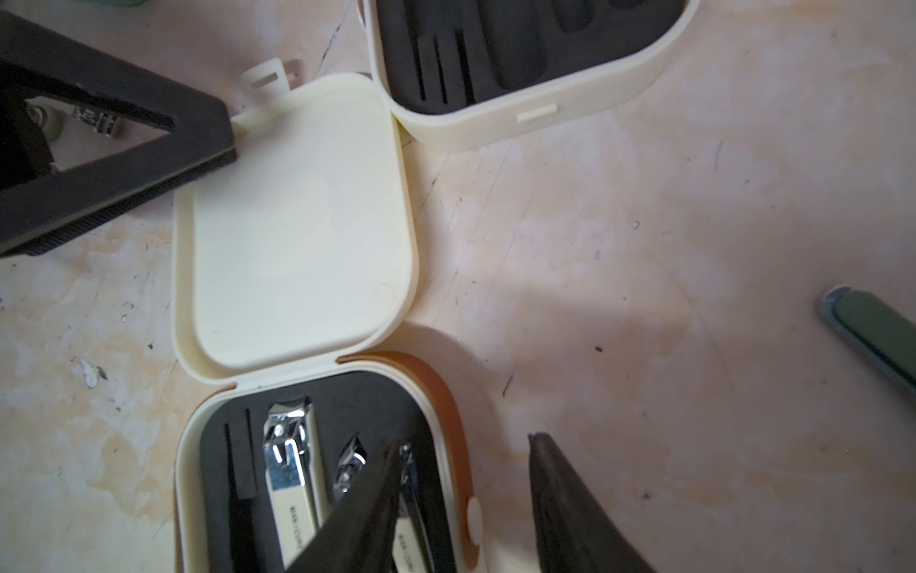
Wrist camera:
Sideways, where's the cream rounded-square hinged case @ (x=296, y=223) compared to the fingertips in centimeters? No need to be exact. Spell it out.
Left: seven centimetres
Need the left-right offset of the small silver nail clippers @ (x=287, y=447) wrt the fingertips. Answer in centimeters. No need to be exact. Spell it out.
Left: six centimetres
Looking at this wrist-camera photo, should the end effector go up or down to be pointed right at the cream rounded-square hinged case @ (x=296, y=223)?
Up
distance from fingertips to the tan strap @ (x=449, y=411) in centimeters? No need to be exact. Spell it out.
Two centimetres
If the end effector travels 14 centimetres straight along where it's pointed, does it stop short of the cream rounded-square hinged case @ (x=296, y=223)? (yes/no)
No
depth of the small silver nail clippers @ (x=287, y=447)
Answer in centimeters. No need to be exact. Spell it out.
Twelve centimetres
